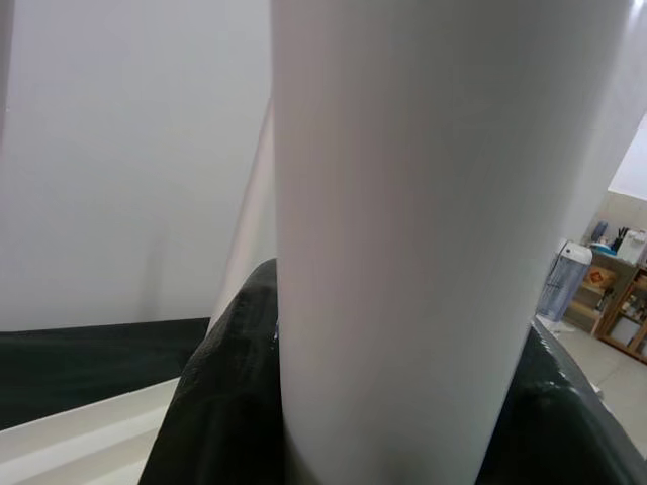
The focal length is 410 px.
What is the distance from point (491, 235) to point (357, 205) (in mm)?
19

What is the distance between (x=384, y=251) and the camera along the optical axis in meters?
0.057

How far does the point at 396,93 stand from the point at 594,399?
5.3 cm

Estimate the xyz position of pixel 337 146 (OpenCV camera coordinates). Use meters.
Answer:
(0.001, -0.012, 0.053)

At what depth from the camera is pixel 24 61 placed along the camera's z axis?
0.410 m

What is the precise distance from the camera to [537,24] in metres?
0.045

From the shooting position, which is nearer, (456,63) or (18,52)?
(456,63)

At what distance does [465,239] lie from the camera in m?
0.056

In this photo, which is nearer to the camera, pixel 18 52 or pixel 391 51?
pixel 391 51

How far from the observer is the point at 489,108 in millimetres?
49

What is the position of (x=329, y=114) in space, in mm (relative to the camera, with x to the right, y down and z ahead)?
(0, -16, 52)

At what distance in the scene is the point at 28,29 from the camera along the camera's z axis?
0.401m

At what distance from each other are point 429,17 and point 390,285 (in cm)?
3.4

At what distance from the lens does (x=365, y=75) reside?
0.049 meters

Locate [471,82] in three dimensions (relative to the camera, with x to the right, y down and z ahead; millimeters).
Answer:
(17, -19, 48)

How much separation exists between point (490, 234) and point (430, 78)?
0.073 ft

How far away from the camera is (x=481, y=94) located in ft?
0.158

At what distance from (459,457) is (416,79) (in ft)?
0.168

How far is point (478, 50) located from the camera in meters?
0.046
